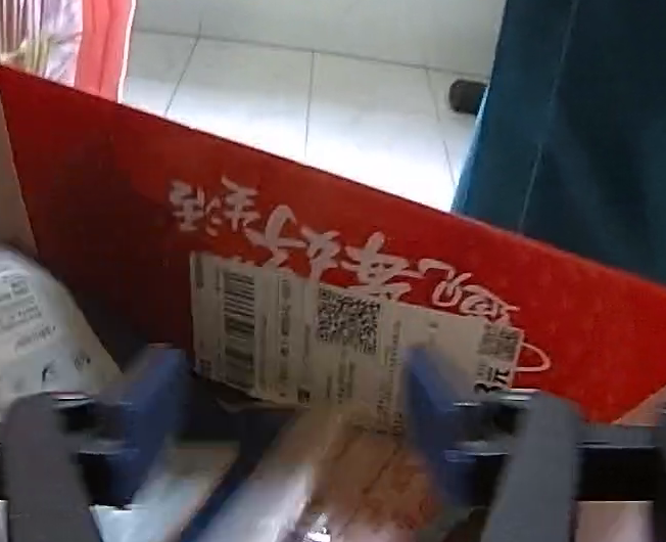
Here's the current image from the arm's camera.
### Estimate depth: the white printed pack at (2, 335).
221 mm

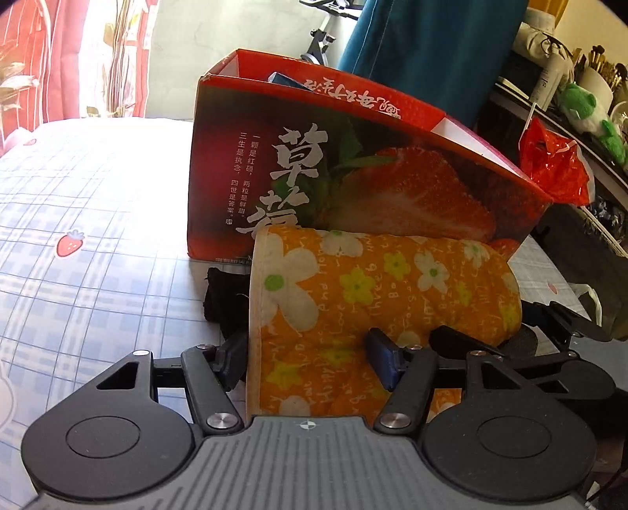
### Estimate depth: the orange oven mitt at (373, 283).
171 mm

